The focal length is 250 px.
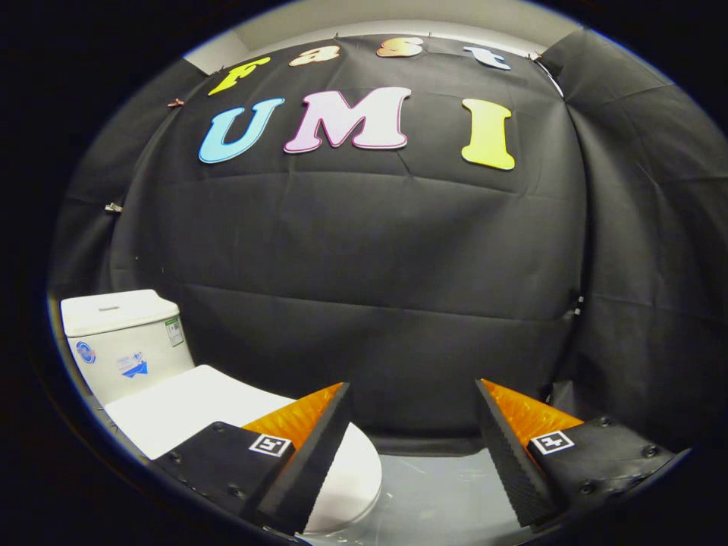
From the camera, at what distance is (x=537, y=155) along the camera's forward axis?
1.837ft

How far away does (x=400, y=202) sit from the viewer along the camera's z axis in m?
0.621

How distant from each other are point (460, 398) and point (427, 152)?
0.841 m

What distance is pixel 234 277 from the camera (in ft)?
2.218

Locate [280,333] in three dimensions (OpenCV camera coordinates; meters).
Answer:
(-0.243, 0.190, 0.664)

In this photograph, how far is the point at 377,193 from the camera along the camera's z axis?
24.73 inches

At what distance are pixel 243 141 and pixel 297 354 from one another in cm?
81.5

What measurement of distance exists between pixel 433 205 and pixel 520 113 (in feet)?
1.808

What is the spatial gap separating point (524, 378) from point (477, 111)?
1.016 meters

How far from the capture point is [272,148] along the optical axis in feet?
2.173

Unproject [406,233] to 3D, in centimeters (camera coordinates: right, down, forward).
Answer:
(10.5, -11.7, 62.1)

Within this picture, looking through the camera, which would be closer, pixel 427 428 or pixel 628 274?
pixel 628 274

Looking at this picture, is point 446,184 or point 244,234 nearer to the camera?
point 446,184

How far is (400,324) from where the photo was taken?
0.629m

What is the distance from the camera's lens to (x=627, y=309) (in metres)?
0.364

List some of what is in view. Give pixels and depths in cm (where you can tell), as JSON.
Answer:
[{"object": "black cloth wall", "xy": [387, 288], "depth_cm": 63.0}, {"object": "floor", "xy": [439, 492]}, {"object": "toilet lid", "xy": [205, 406]}, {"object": "tank", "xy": [121, 340]}]

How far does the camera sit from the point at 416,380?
630 mm
